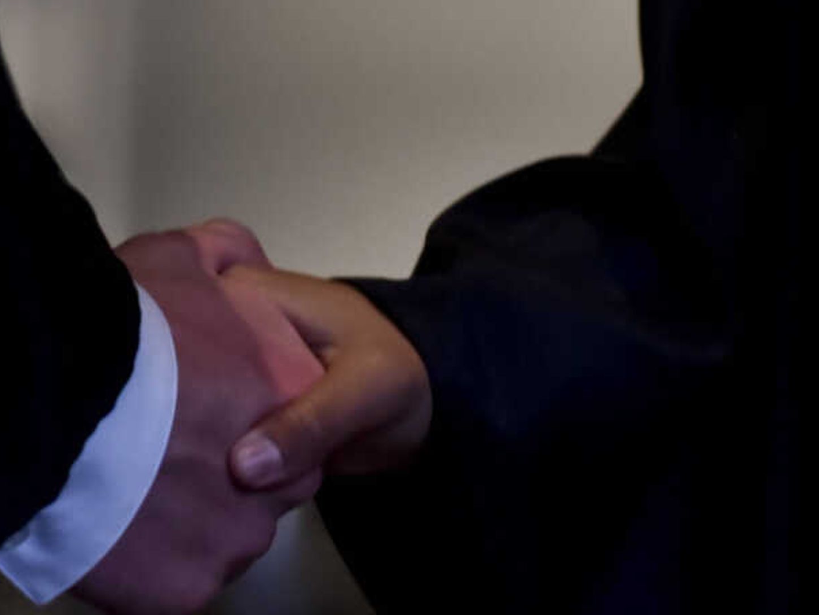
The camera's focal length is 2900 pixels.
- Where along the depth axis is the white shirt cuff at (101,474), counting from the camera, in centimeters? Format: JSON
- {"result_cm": 81}
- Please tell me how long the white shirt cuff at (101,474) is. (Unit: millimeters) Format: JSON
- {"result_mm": 85}
